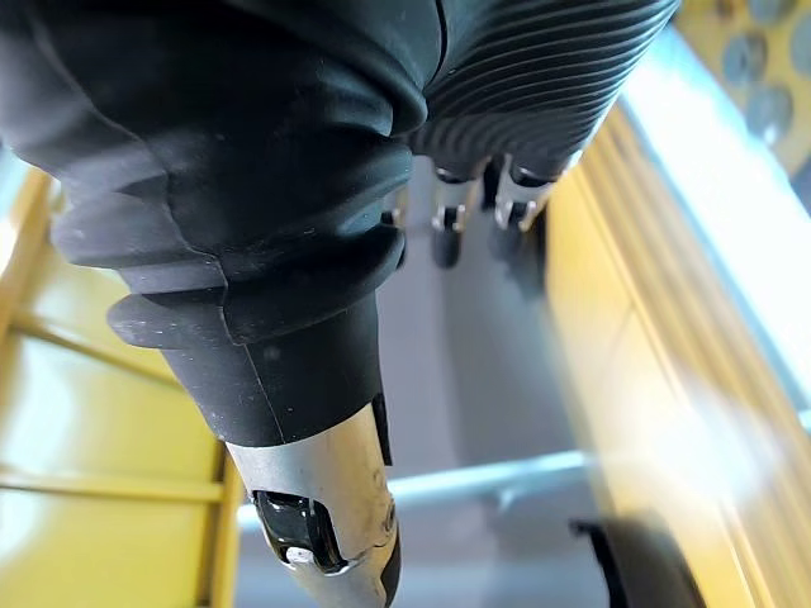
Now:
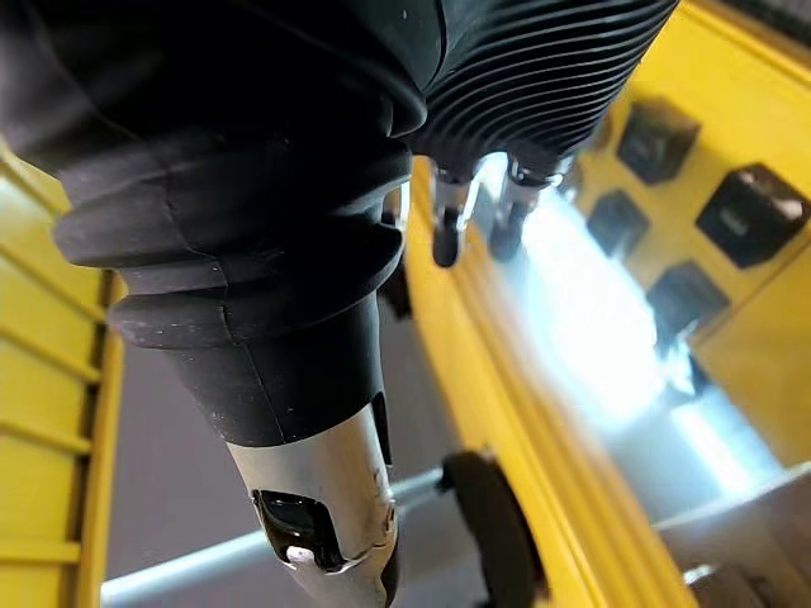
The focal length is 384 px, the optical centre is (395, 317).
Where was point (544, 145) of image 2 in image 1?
on the gripper
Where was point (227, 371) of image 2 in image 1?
on the gripper
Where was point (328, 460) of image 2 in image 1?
on the gripper
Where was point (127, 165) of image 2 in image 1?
on the gripper
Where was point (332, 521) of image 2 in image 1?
on the gripper
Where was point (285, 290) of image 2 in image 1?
on the gripper
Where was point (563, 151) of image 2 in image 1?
on the gripper
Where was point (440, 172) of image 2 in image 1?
on the gripper
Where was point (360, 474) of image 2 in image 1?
on the gripper
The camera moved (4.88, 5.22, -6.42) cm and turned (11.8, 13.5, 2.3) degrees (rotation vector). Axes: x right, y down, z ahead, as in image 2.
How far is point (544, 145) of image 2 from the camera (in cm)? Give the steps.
Match in image 1: it moves with the camera, so can't triangulate
Depth: about 12.3 cm
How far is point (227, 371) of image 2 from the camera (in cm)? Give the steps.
Match in image 1: it moves with the camera, so can't triangulate
Depth: about 6.8 cm
